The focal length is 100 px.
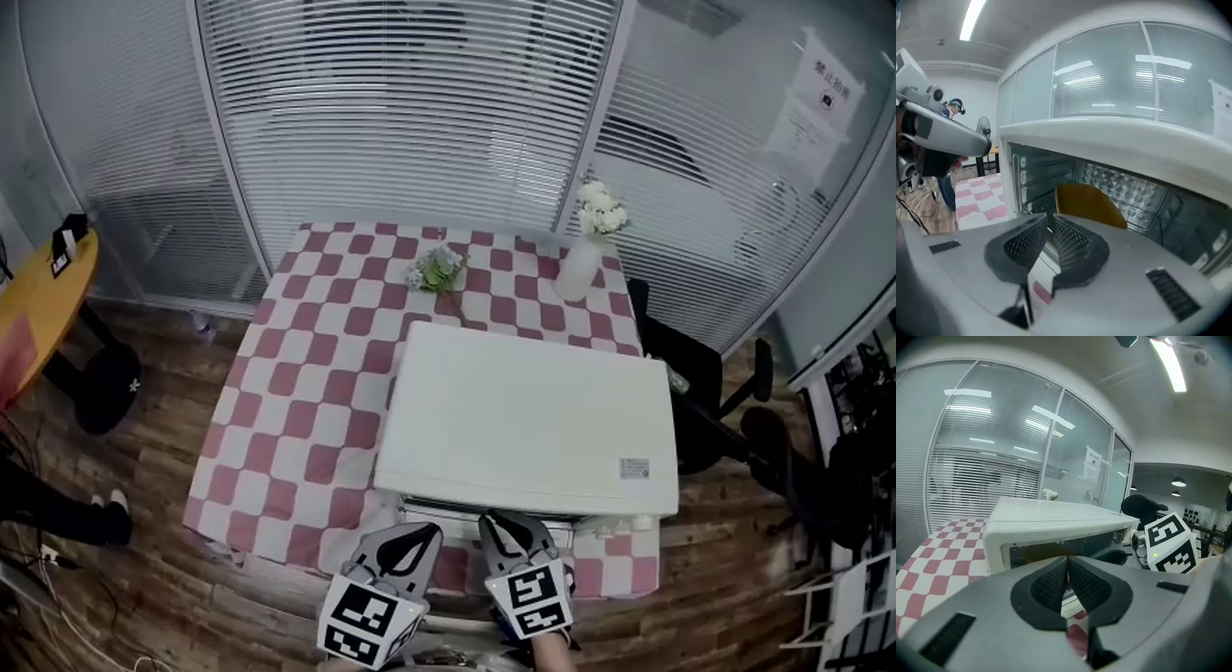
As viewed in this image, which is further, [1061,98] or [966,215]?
[1061,98]

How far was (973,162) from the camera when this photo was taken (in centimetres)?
202.5

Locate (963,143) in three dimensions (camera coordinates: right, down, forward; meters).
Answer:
(-0.090, -0.022, 0.062)

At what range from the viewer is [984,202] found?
296 mm

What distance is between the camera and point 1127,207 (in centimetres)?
26.5

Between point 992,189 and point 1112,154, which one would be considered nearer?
point 1112,154

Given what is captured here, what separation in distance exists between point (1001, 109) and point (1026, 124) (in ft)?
8.962

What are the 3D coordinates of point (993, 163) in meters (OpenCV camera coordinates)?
(-2.039, -0.119, 2.442)

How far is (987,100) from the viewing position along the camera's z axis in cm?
191.2

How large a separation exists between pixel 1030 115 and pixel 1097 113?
39.50 inches

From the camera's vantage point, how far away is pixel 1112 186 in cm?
29.0

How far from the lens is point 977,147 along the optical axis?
0.243ft

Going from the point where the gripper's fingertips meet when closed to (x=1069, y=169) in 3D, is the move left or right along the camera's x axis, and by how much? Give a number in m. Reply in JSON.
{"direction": "right", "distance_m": 0.039}

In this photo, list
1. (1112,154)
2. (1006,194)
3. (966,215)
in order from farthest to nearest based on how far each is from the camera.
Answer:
(966,215)
(1006,194)
(1112,154)

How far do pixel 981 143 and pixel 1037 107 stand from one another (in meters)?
1.456

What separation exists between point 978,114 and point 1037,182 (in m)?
3.119

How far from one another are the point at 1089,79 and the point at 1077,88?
6.06 inches

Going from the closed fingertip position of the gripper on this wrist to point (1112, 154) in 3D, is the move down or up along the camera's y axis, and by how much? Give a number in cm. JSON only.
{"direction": "up", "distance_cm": 5.9}

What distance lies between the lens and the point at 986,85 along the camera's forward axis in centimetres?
173.1

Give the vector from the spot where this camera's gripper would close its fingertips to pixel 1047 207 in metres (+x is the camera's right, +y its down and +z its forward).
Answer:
(-0.031, 0.071, 0.186)

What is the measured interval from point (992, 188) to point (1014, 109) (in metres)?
1.826

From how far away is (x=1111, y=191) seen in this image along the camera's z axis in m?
0.293

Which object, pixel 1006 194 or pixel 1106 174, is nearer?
pixel 1006 194

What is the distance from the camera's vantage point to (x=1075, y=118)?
65mm

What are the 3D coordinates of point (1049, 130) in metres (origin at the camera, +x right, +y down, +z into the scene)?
(-0.012, -0.032, 0.080)

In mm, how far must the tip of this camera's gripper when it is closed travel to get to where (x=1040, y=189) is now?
154

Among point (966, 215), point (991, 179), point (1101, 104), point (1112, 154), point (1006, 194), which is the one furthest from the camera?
point (1101, 104)
